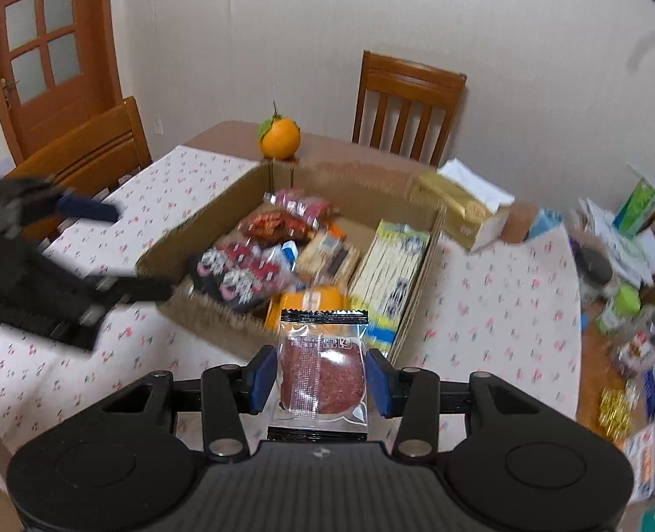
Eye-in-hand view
What's the z-distance of point (x=549, y=220) from the camera (mm)? Answer: around 403 millimeters
Distance from point (x=246, y=30) to point (x=295, y=203) (mm)? Answer: around 1253 millimeters
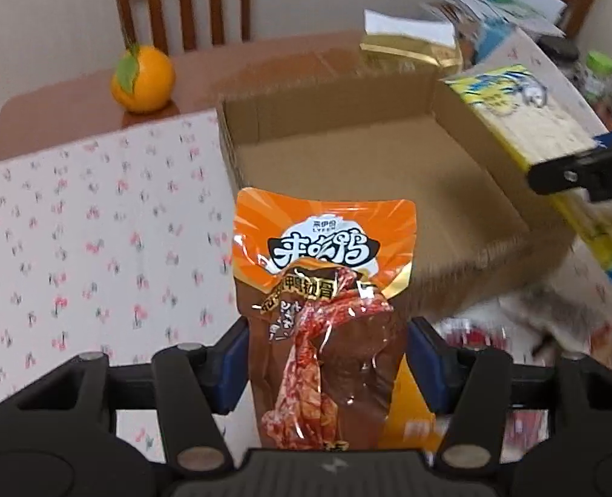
What's the z-distance of point (x=194, y=427) from the camera (mm)? Answer: around 72 millimeters
Distance from point (x=561, y=327) to point (x=63, y=218) (mm)? Answer: around 450 millimeters
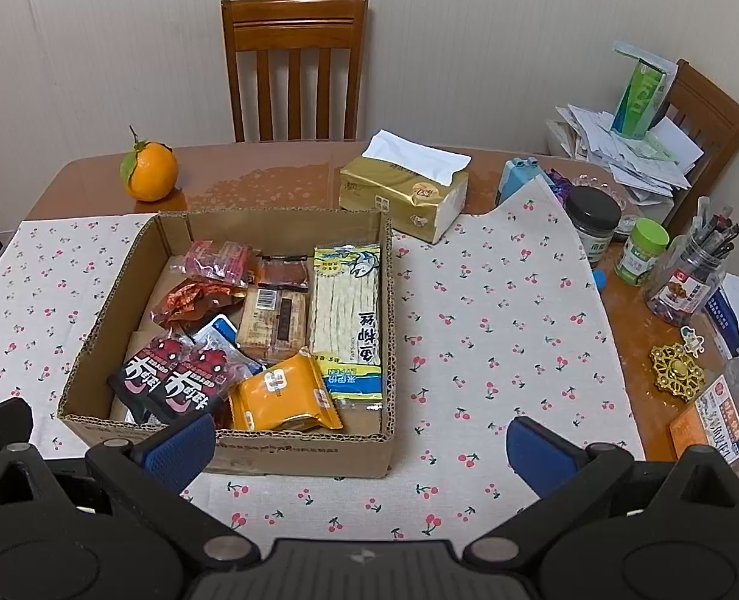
What's the z-distance of point (x=584, y=16) from the camera (mm)? Answer: around 1027 millimeters
Distance from point (x=584, y=16) to point (x=637, y=296) (mm)? Answer: around 1027 millimeters
